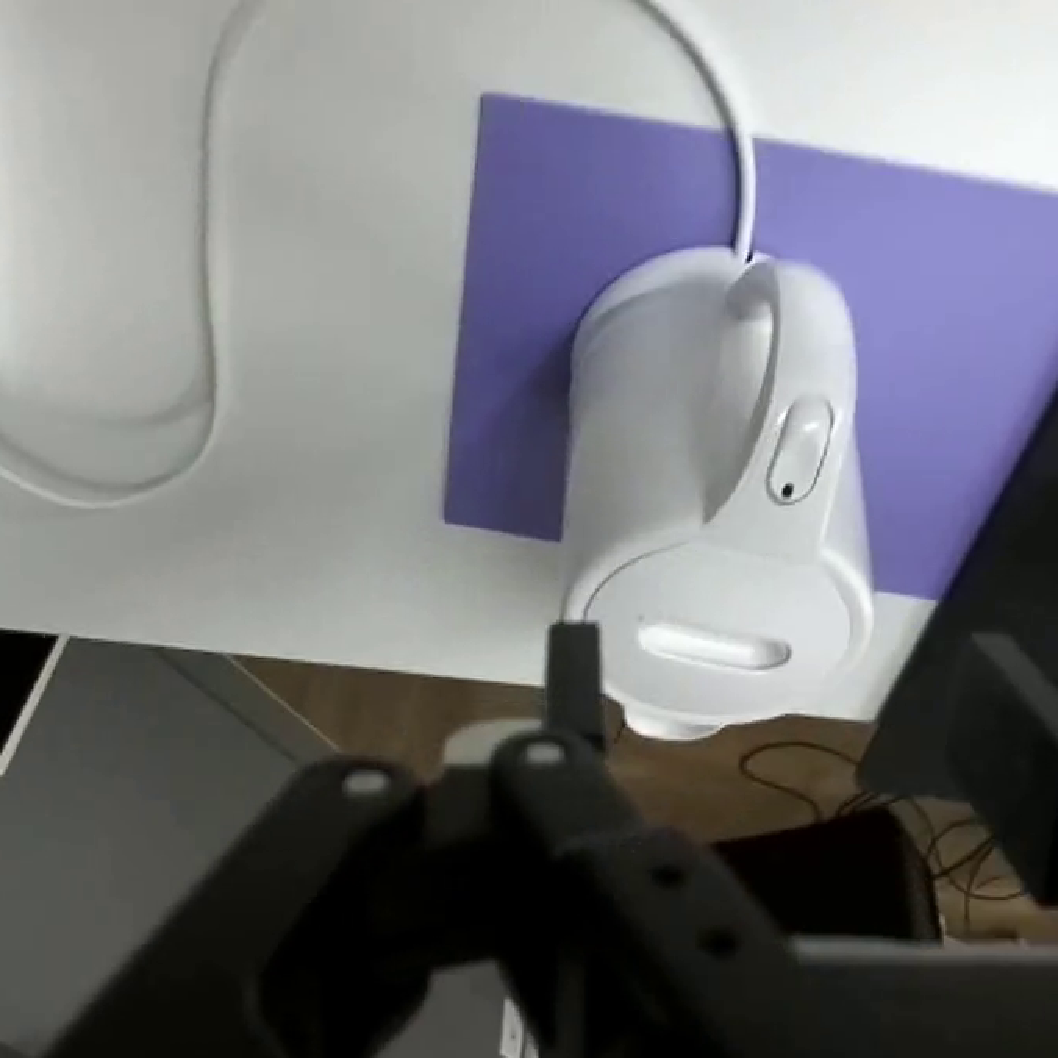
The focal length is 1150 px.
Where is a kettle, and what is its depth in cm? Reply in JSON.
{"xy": [713, 489], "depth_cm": 40.9}
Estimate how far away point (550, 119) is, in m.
0.49
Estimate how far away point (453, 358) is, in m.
0.58
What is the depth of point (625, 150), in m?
0.49
